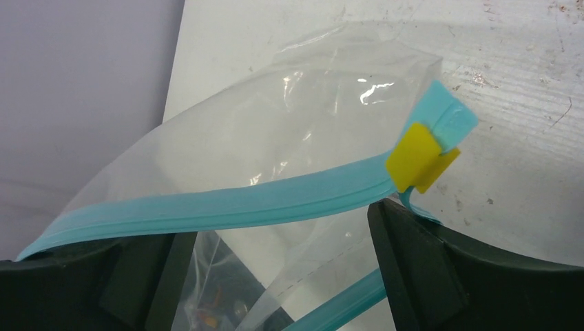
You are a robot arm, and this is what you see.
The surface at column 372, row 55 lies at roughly 27 centimeters from the camera.
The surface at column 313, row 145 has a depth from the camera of 32 centimeters.
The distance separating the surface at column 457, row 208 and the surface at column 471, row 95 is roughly 8 centimeters.
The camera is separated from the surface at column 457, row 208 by 22 centimeters.
